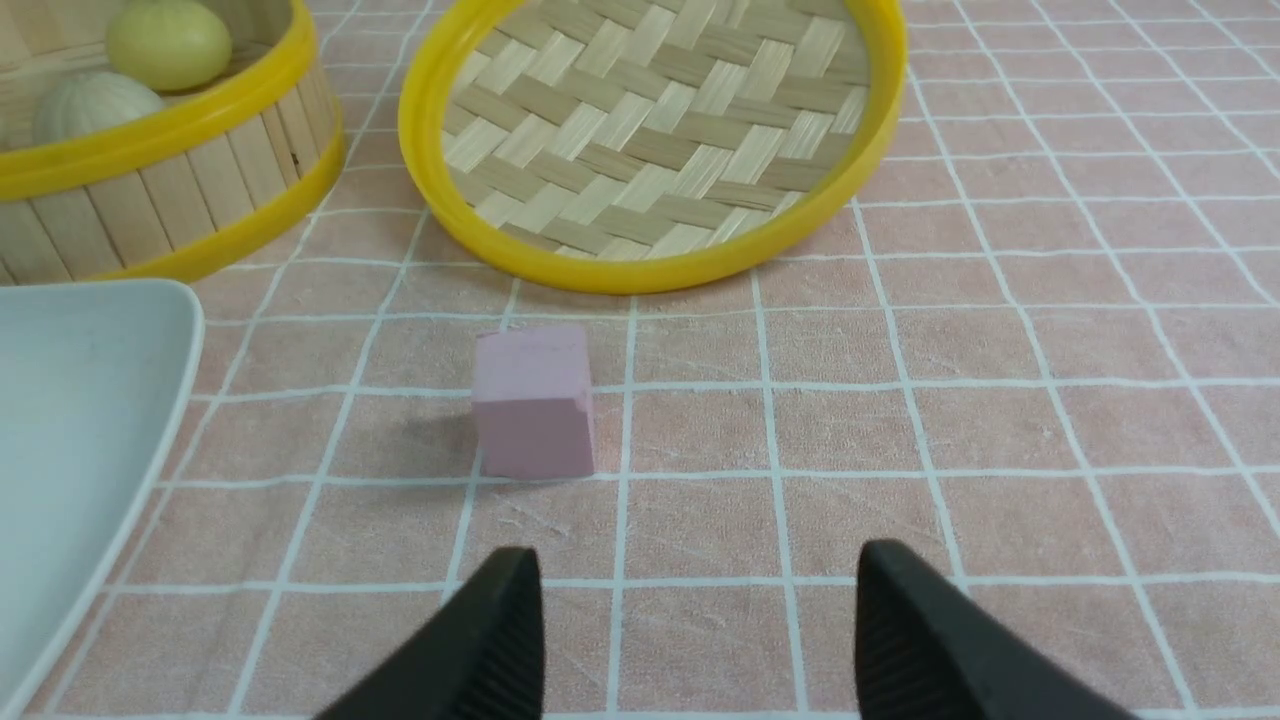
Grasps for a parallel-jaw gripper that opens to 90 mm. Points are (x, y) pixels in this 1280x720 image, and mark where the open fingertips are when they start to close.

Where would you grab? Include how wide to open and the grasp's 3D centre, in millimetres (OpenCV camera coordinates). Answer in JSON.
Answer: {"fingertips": [[451, 428], [629, 418]], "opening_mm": 57, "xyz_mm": [-38, 15, 291]}

